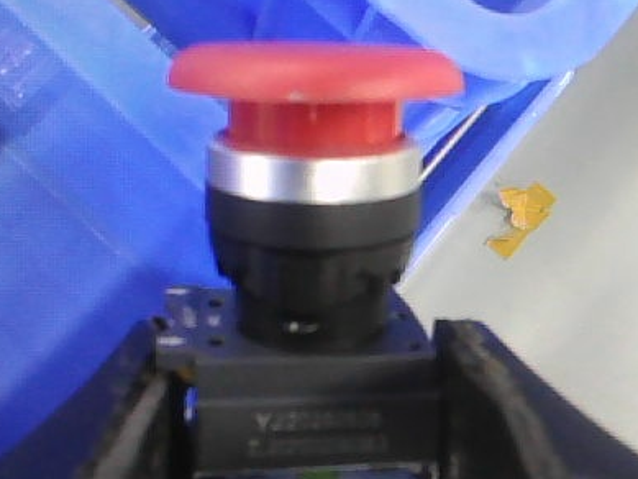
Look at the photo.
(1) Estimate depth: the surface at (58, 5). Use millimeters.
Solution: approx. 150 millimetres
(2) Estimate depth: the surface at (532, 27). Use millimeters.
Solution: approx. 168 millimetres
(3) Estimate depth: the surface at (348, 366). Use millimeters.
Solution: approx. 103 millimetres
(4) Estimate depth: the surface at (407, 35). Use millimeters.
Solution: approx. 175 millimetres
(5) Estimate depth: the surface at (514, 346). Use millimeters.
Solution: approx. 984 millimetres
